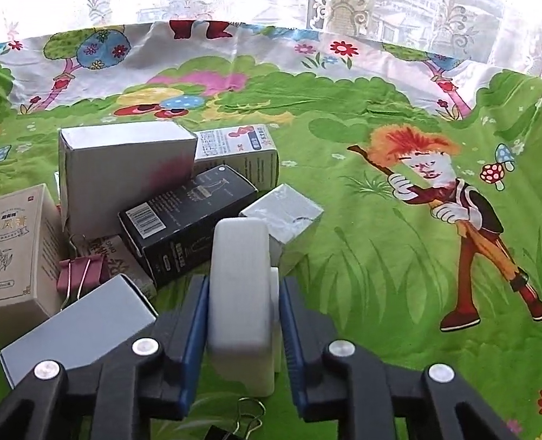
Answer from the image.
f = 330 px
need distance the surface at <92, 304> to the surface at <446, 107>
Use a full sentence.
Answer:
The real-world distance between the surface at <92, 304> and the surface at <446, 107> is approximately 46.6 centimeters.
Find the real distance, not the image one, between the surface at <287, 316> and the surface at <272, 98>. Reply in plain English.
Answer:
Straight-line distance, the surface at <287, 316> to the surface at <272, 98>: 34.9 centimeters.
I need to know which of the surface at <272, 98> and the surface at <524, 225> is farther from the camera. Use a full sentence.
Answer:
Comparing the surface at <524, 225> and the surface at <272, 98>, the more distant object is the surface at <272, 98>.
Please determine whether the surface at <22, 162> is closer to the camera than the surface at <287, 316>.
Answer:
No
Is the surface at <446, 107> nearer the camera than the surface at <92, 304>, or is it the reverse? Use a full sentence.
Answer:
Comparing the surface at <446, 107> with the surface at <92, 304>, the nearer to the camera is the surface at <92, 304>.
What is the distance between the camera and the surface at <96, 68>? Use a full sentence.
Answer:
In this image, the depth of the surface at <96, 68> is roughly 44.6 centimeters.
